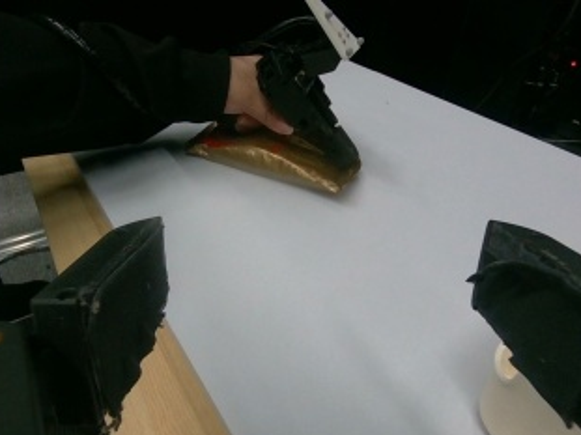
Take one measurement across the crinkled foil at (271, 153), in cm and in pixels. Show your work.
Real span ≈ 18.1 cm
Edge pixels: (199, 134), (354, 175)
Span in the image = √((354 − 199)² + (175 − 134)²) = 160 px
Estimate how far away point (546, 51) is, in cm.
160.0
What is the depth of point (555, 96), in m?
1.737
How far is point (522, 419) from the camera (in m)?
0.191
